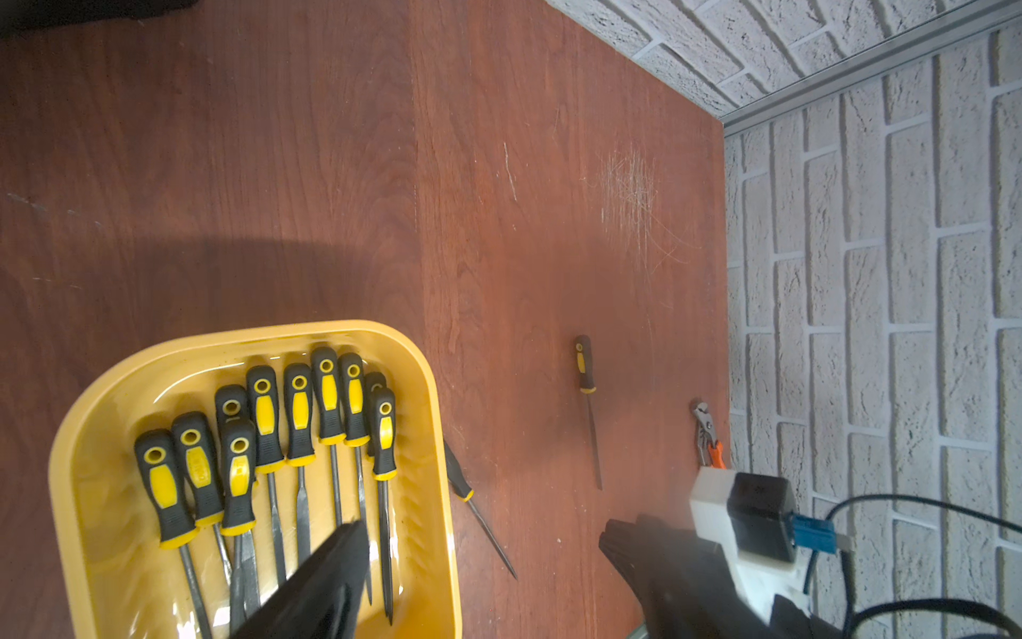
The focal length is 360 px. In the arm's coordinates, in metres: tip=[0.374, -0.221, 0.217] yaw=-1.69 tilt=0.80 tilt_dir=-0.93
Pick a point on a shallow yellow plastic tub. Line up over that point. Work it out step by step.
Shallow yellow plastic tub: pixel (129, 597)
Going straight down, the gripper lands at: (339, 417)
Gap right in the picture ~ -0.098 m
Gap up in the picture ~ -0.069 m
Picture right, in the arm's axes = (cos(yaw), sin(yaw)) = (cos(-1.69), sin(-1.69)) = (-0.119, -0.993)
Picture up, in the arm's axes = (-sin(yaw), cos(yaw)) = (0.993, -0.119)
Move = gap right * picture right + gap up * picture up = -0.098 * (-0.119, -0.993) + (-0.069) * (0.993, -0.119) = (-0.057, 0.106) m
Goal = tip + move = (0.374, -0.221) + (-0.057, 0.106) = (0.317, -0.115) m
Length of the move = sqrt((-0.057)**2 + 0.106**2) = 0.120 m
Lined up before moving (within 0.02 m)? 0.120 >= 0.02, so no
